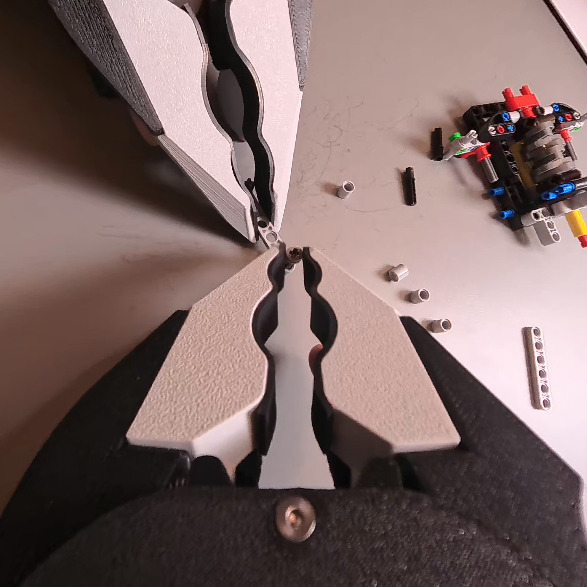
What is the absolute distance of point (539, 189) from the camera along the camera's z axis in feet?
0.714

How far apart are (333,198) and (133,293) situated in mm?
116

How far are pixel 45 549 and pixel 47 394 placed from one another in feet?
0.351

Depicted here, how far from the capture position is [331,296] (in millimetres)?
103

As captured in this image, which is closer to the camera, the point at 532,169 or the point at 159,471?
the point at 159,471

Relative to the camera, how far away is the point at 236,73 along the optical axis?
13.4 centimetres

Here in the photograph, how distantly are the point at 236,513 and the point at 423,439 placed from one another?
36mm

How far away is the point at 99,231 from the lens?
0.513ft

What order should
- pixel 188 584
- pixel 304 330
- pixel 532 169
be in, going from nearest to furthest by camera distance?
pixel 188 584 < pixel 304 330 < pixel 532 169

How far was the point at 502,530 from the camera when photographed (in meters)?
0.053

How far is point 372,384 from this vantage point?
0.075m

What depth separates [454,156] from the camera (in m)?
0.222

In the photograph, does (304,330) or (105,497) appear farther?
(304,330)

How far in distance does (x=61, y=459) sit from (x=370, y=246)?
164 millimetres

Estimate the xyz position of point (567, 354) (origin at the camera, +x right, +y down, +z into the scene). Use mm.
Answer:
(170, 36, 210)

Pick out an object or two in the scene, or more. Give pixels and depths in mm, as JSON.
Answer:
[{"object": "long grey beam", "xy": [537, 368], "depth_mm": 196}]

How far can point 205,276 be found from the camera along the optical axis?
164mm

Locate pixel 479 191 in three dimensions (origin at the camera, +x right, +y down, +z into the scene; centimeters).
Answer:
(12.4, -6.8, 22.1)
